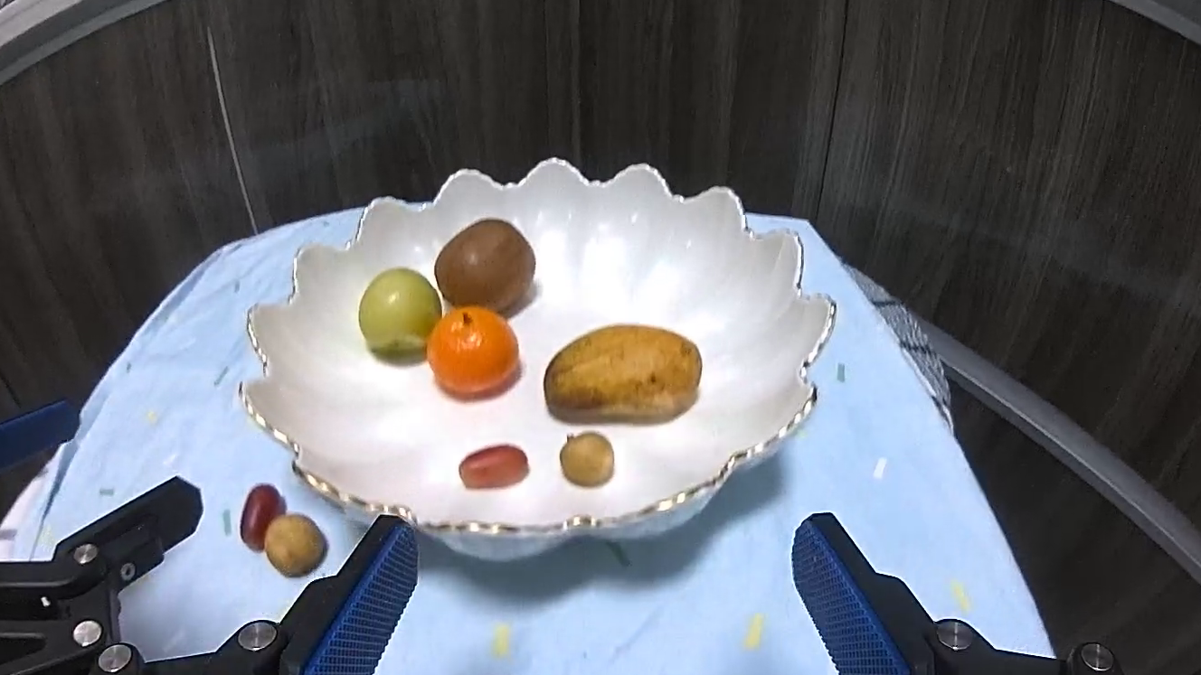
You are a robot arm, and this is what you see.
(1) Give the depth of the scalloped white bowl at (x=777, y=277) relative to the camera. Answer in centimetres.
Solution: 27.8 centimetres
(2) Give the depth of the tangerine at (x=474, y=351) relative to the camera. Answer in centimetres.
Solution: 26.6 centimetres
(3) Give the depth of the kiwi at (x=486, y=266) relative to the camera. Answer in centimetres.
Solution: 30.8 centimetres
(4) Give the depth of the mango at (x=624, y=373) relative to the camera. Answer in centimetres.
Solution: 25.1 centimetres
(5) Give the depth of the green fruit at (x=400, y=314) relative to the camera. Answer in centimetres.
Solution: 28.2 centimetres
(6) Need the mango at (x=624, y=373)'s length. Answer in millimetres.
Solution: 73 millimetres
